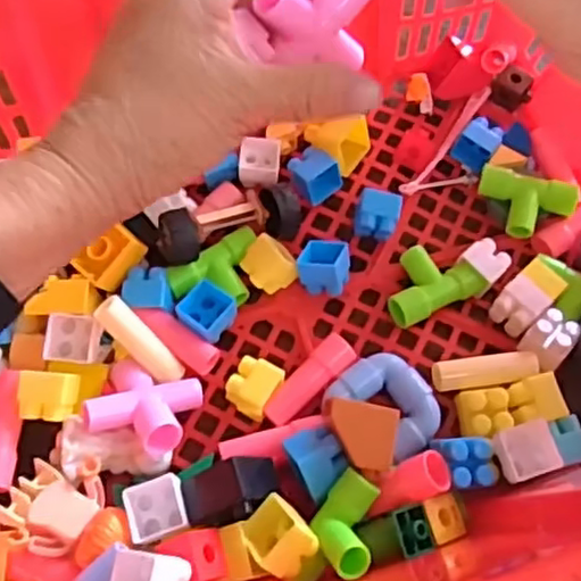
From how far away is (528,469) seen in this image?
1.169 feet

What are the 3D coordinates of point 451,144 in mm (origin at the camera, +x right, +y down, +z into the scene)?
(103, -92, 460)

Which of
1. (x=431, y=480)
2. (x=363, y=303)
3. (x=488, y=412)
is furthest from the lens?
(x=363, y=303)

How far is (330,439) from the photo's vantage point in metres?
0.354

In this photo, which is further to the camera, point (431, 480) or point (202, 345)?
point (202, 345)

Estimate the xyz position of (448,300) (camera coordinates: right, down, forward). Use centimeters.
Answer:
(8.8, 0.6, 40.9)

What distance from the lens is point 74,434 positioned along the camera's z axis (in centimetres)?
36.5

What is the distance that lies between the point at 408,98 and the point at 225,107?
258mm

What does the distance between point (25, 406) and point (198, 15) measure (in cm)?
21.3

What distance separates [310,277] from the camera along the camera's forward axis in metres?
0.418

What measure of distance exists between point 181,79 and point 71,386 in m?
0.186

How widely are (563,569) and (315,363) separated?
0.187m

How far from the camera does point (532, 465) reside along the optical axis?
35.5 centimetres

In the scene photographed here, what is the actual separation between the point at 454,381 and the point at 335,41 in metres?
0.186

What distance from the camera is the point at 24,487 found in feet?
1.162

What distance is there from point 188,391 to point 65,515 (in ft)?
0.262

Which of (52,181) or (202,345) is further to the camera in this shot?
(202,345)

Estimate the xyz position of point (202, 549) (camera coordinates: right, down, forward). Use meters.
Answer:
(-0.037, 0.108, 0.322)

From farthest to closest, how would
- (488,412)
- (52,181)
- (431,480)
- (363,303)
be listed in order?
1. (363,303)
2. (488,412)
3. (431,480)
4. (52,181)

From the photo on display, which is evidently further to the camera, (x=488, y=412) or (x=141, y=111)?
(x=488, y=412)

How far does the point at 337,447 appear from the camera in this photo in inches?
13.90

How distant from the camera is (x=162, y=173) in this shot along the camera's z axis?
244mm

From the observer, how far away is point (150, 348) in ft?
1.270
